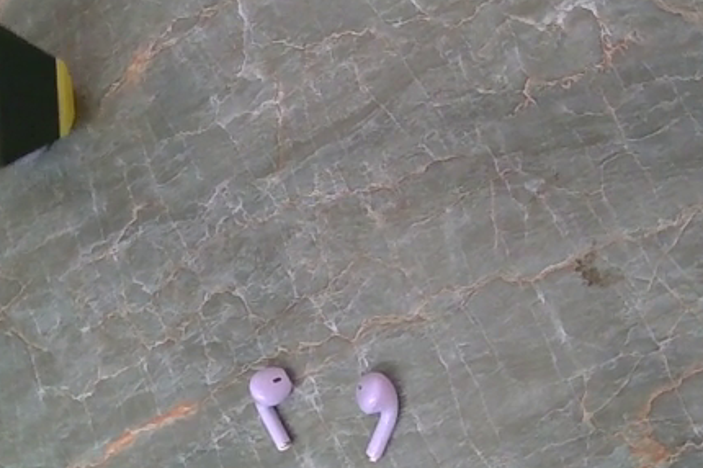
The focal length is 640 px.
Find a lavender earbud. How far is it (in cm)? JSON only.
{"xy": [378, 396], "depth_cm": 23.8}
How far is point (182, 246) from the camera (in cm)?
28.9
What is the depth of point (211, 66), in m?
0.296
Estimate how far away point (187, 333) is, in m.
0.283
